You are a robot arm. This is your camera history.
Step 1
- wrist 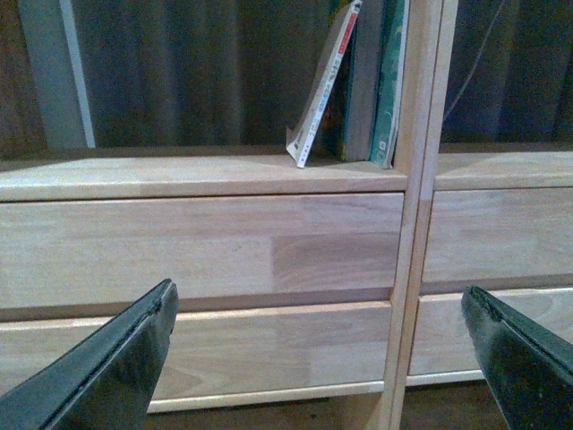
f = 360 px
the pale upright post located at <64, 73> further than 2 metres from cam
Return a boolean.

False

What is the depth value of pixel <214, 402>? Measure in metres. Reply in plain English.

The camera is 0.515 metres from pixel <214, 402>.

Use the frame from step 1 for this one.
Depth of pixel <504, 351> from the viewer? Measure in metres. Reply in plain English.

Approximately 0.082 metres.

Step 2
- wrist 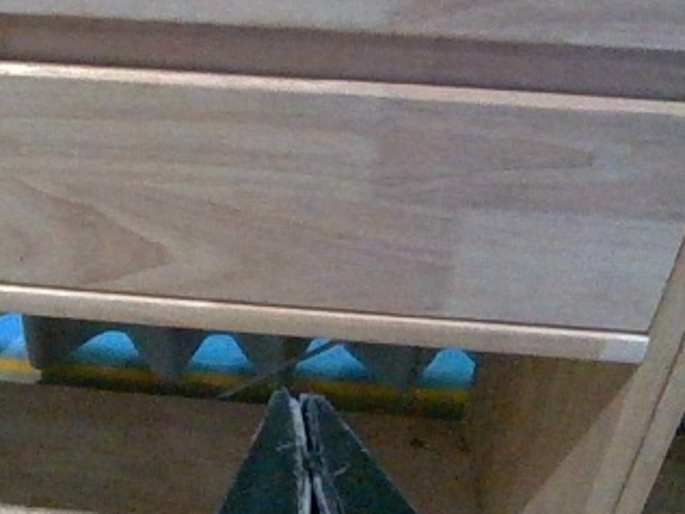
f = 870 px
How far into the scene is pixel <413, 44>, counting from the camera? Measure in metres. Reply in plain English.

0.405 metres.

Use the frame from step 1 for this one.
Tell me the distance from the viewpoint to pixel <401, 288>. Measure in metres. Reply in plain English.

It's 0.486 metres away.

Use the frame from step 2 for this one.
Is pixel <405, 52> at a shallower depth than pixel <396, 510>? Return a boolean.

False

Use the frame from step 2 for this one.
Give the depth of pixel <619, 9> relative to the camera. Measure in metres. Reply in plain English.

It's about 0.396 metres away.

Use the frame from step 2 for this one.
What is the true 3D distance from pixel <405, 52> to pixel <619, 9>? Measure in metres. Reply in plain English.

My estimate is 0.093 metres.

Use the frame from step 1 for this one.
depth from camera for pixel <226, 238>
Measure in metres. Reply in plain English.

0.431 metres, roughly.

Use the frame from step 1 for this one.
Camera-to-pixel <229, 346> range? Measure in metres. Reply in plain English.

Roughly 0.487 metres.

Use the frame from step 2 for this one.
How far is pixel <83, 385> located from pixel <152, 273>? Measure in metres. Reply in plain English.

Best guess: 0.513 metres.

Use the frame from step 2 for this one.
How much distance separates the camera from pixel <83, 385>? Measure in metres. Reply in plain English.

Looks like 0.928 metres.

